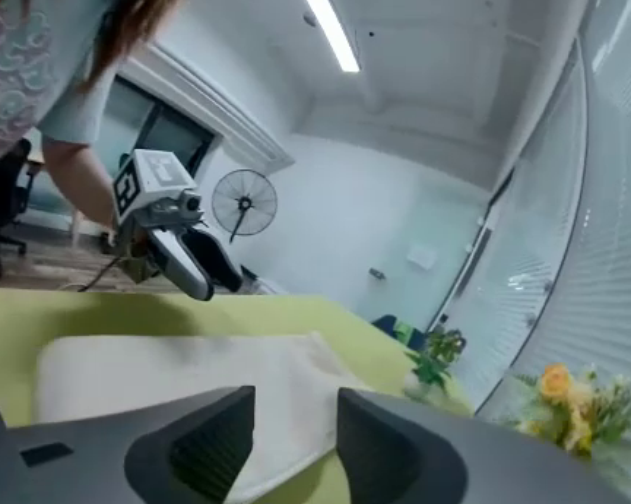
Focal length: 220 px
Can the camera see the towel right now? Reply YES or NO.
YES
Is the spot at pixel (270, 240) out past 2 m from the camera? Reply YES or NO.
YES
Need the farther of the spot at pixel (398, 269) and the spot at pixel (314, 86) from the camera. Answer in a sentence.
The spot at pixel (314, 86) is deeper.
